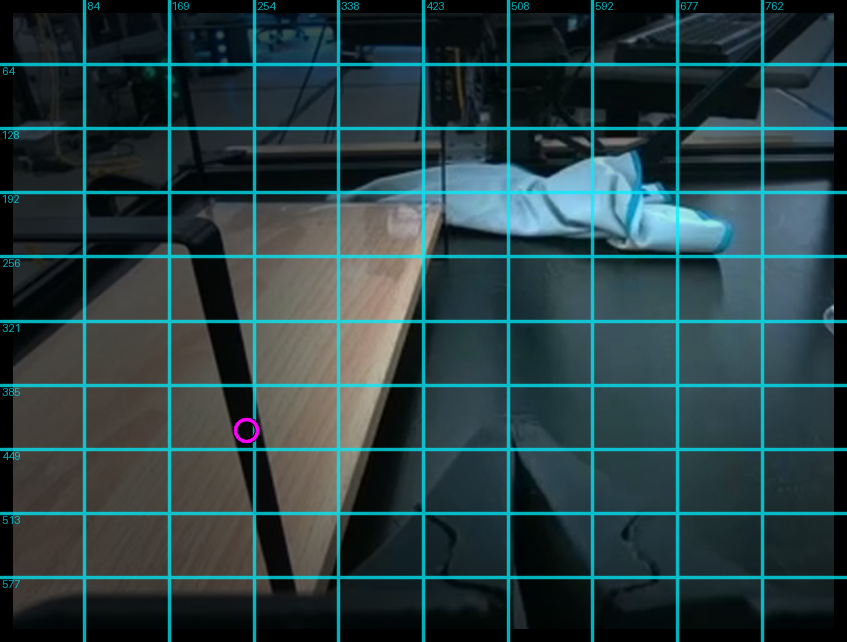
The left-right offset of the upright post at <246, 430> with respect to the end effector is 5.7 cm left.
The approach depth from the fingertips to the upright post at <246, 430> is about 4.2 cm.
